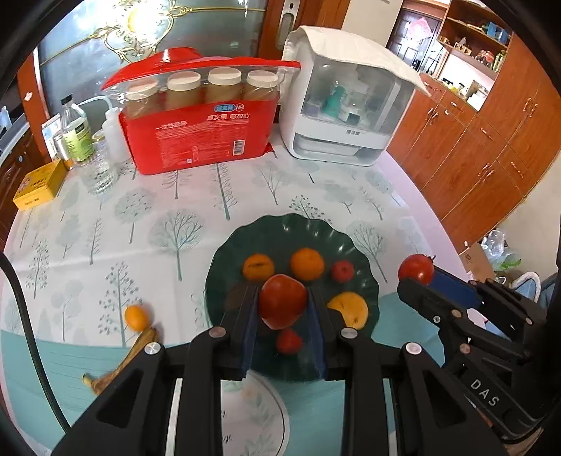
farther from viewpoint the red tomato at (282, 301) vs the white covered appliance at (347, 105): white covered appliance
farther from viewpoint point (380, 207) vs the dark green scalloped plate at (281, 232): point (380, 207)
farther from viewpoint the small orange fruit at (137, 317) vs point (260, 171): point (260, 171)
